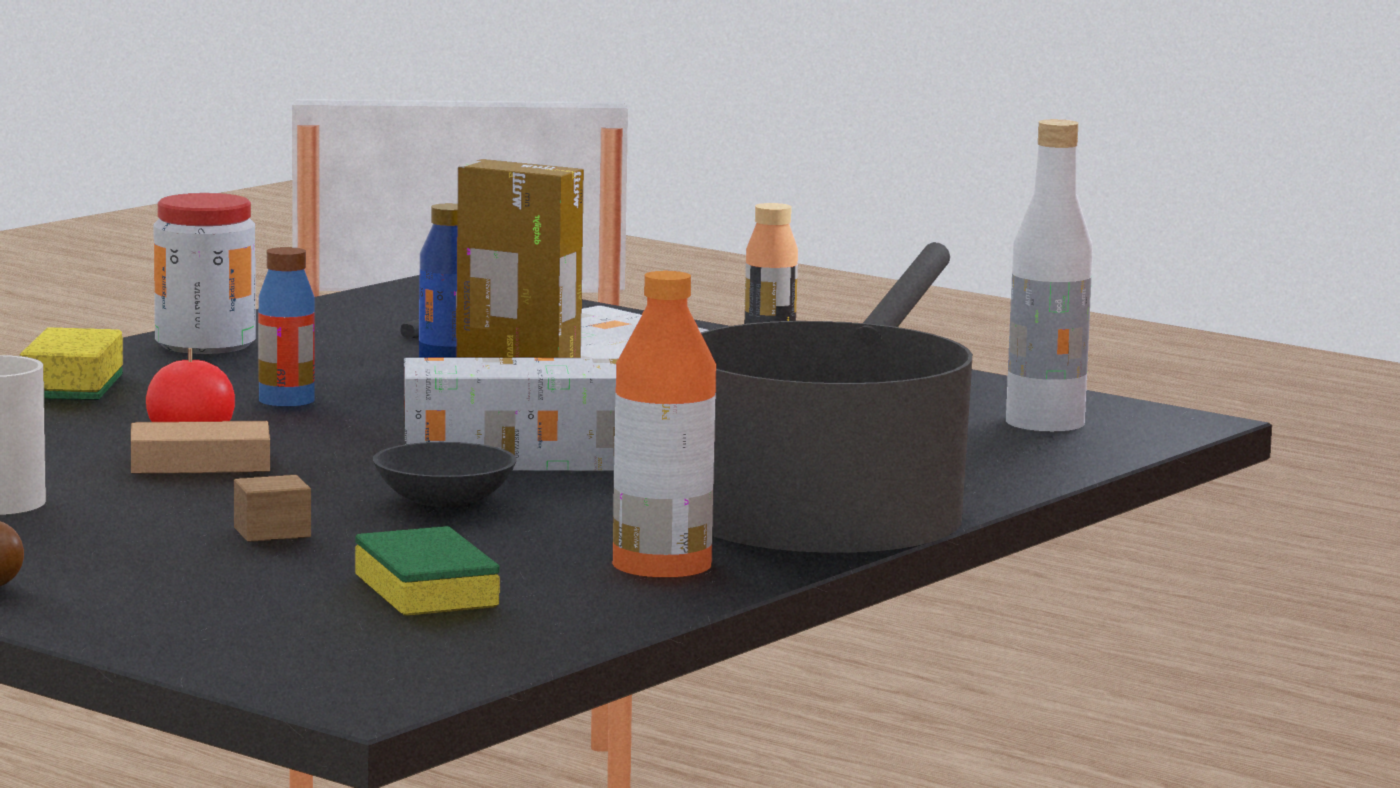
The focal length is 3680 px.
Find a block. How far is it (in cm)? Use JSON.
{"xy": [272, 508], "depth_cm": 242.5}
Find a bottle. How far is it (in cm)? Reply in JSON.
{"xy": [1051, 293], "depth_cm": 275.5}
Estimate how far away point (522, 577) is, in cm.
235.7
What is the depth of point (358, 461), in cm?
264.2
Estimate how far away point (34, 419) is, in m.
2.482
